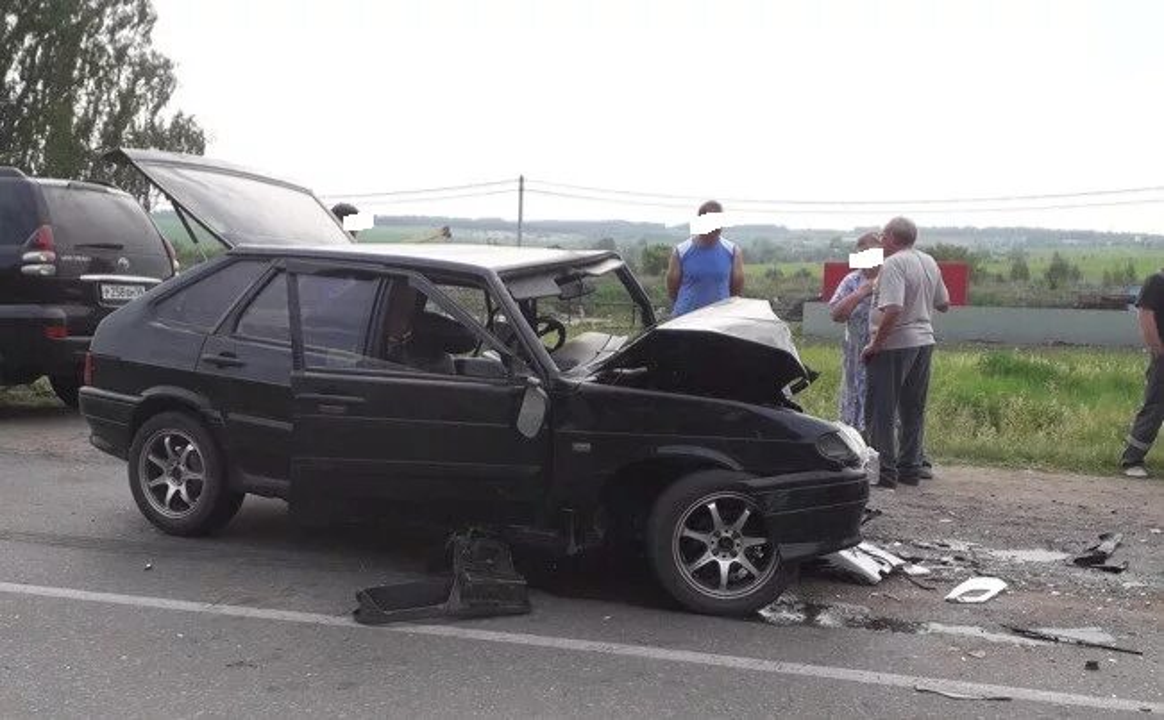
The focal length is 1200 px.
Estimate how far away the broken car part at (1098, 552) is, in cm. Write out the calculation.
Edges: (1073, 564), (1123, 564)
Real span ≈ 26.6 cm
Apparent span = 1123 − 1073 = 50 px
Depth = focal length × real span ÷ apparent span = 1200 × 26.6 ÷ 50 = 638.4 cm
